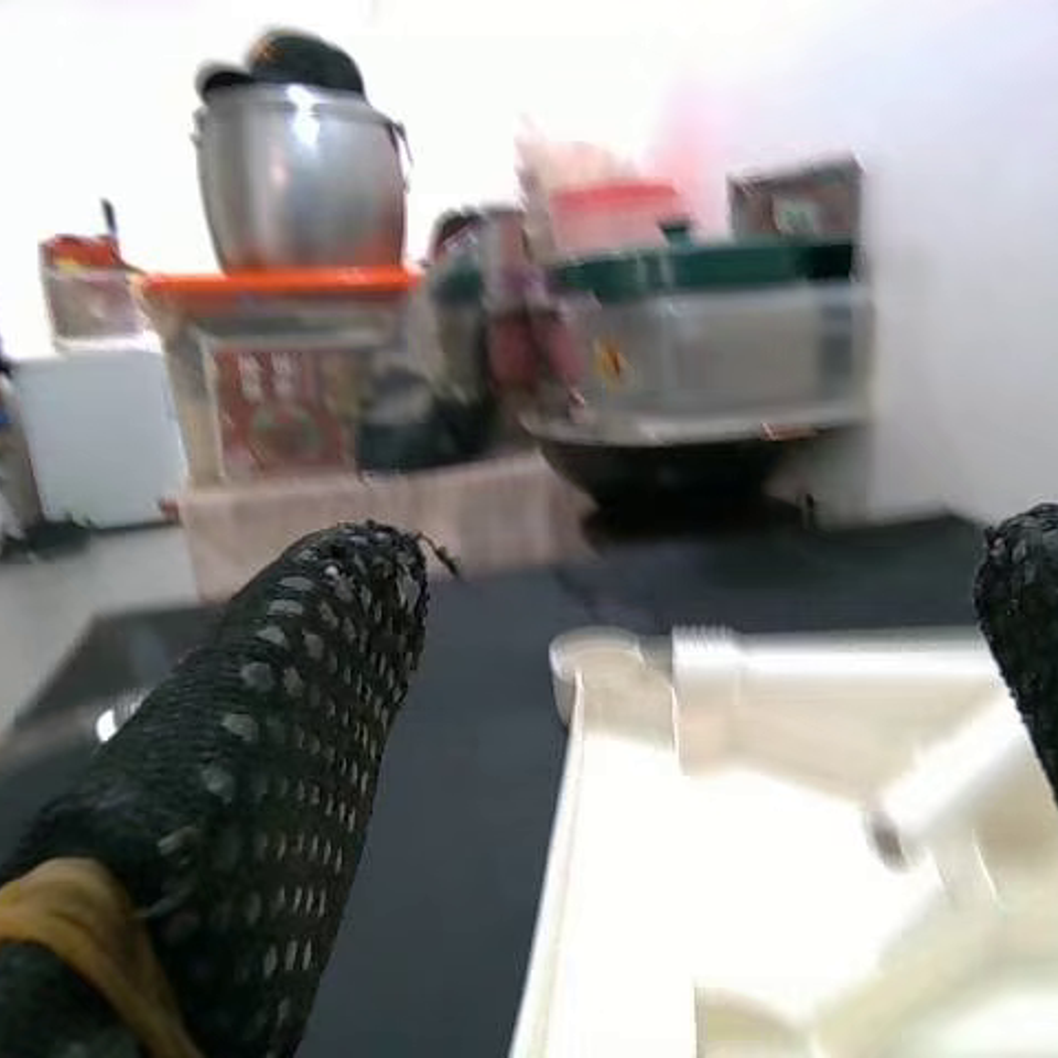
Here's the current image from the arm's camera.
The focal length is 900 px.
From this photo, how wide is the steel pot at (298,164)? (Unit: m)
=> Close to 0.241 metres.
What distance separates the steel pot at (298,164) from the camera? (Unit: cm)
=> Roughly 105.0 centimetres.
